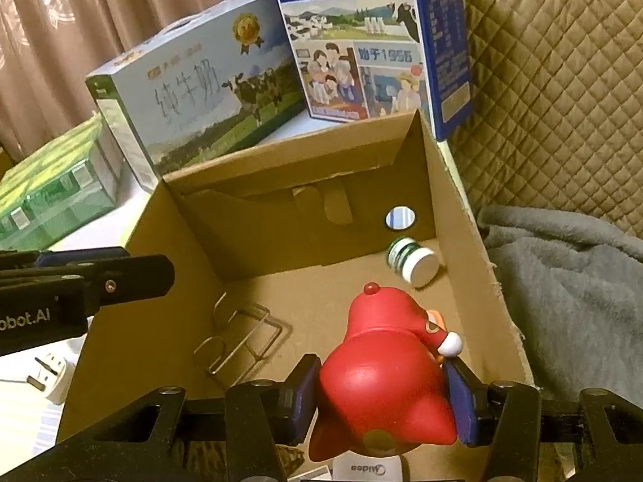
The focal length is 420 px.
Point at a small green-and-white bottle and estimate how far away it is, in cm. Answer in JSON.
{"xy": [413, 258], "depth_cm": 33.7}
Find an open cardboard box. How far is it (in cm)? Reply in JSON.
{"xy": [118, 354], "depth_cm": 21.5}
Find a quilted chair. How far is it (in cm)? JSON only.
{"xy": [564, 61], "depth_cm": 52.7}
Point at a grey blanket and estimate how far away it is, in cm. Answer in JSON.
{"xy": [569, 292], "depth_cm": 57.5}
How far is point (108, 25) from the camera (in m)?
1.093
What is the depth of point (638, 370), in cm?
52.6
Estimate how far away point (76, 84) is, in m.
1.241
